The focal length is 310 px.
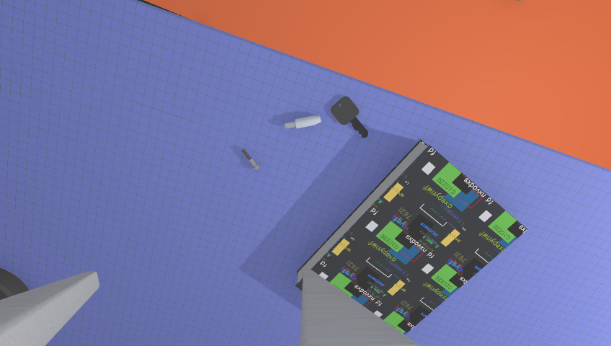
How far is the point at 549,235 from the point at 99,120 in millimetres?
491

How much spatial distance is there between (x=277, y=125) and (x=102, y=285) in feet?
0.96

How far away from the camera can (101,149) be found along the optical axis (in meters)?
0.33

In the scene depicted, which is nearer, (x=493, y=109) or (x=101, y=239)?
(x=101, y=239)

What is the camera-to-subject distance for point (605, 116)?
39.08 inches

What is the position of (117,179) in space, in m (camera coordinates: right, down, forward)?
(-0.201, 0.007, 0.336)

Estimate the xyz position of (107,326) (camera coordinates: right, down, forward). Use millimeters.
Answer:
(-252, 195, 399)

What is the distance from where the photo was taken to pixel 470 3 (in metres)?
0.90

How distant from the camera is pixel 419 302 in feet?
1.13

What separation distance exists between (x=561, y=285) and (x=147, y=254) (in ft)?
1.58

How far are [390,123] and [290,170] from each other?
0.11 m

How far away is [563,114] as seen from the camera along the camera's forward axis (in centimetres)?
99.5

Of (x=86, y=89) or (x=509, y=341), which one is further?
(x=509, y=341)

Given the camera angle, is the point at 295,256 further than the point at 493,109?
No

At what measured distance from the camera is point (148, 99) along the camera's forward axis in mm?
309

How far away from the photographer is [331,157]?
1.057 feet

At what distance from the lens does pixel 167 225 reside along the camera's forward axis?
1.155ft
